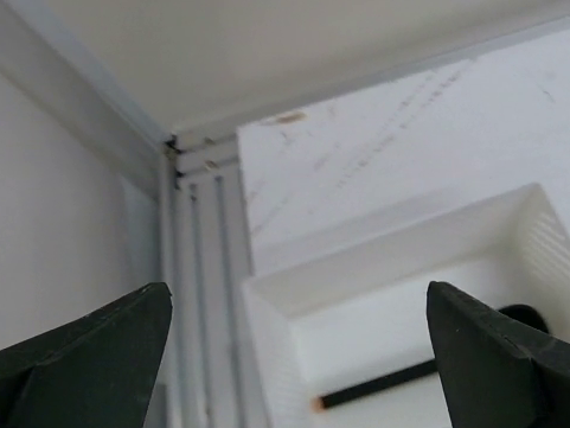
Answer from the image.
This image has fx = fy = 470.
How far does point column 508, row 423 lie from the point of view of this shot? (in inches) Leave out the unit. 3
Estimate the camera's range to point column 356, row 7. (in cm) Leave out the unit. 42
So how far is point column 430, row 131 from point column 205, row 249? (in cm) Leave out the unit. 24
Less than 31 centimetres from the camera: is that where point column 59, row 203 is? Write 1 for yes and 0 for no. 0
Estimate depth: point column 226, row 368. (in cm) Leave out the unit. 40
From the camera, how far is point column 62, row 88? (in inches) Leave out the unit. 18
